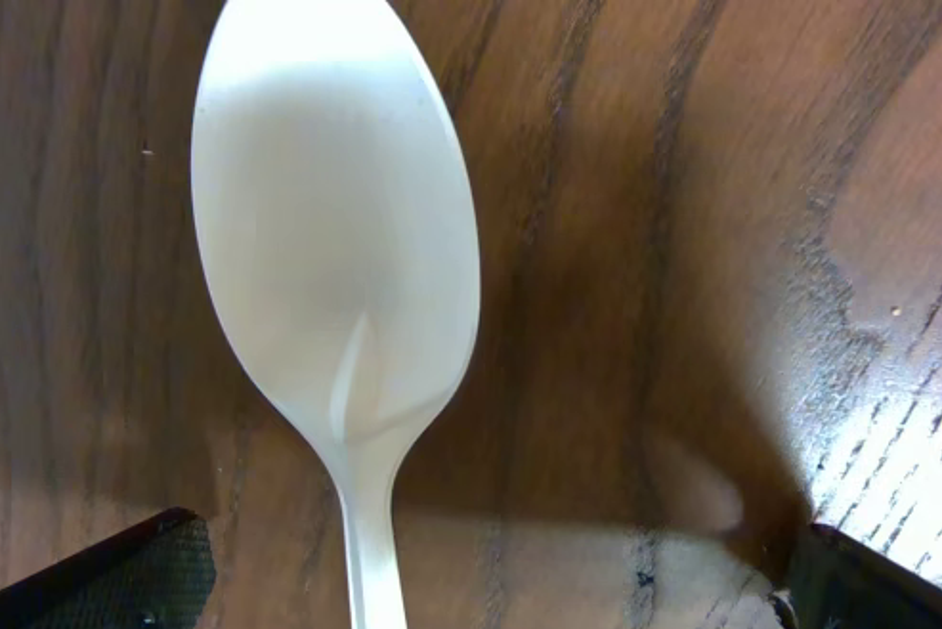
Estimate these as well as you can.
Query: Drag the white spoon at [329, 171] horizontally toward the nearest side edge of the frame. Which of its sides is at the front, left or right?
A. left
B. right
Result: A. left
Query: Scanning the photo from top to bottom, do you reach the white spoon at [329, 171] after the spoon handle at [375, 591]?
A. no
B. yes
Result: A. no
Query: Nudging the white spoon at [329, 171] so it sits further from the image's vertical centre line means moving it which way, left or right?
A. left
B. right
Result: A. left
